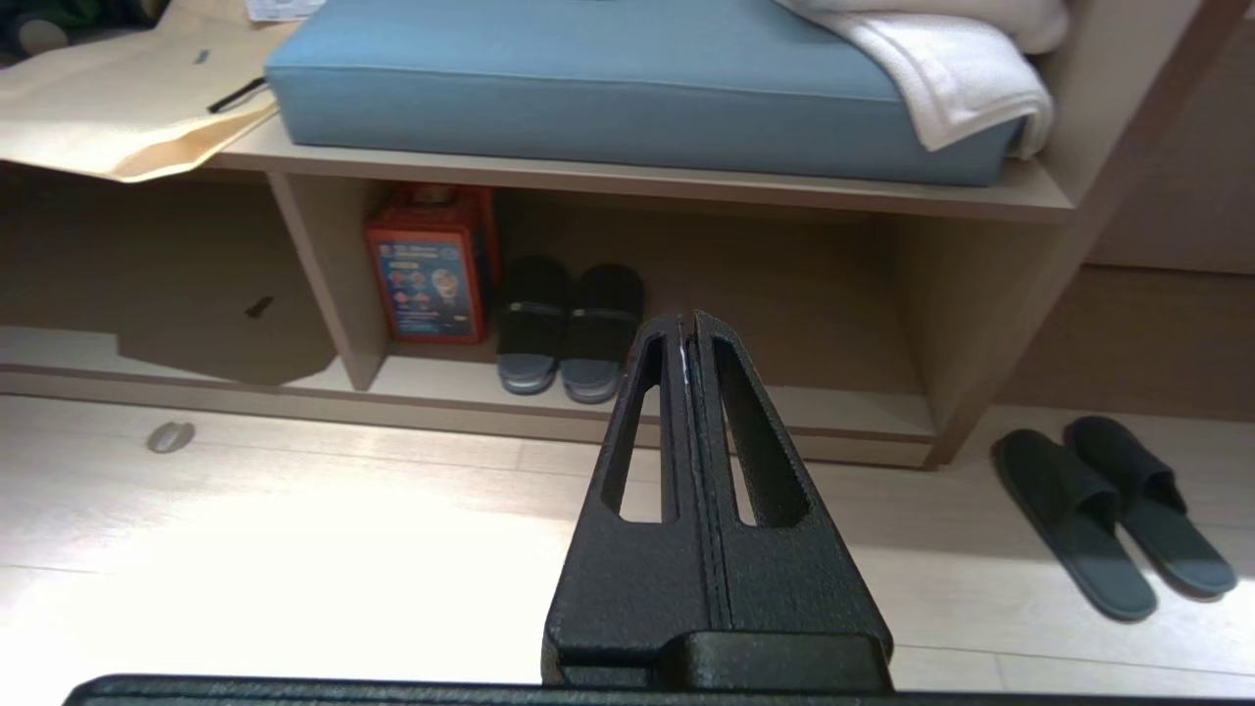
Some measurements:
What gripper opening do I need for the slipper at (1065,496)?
10.6cm
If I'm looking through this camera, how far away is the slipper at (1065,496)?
81.9cm
